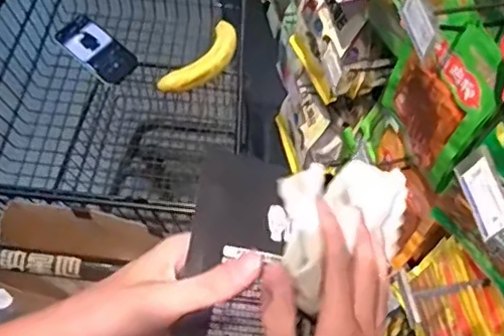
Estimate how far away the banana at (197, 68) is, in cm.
106.0
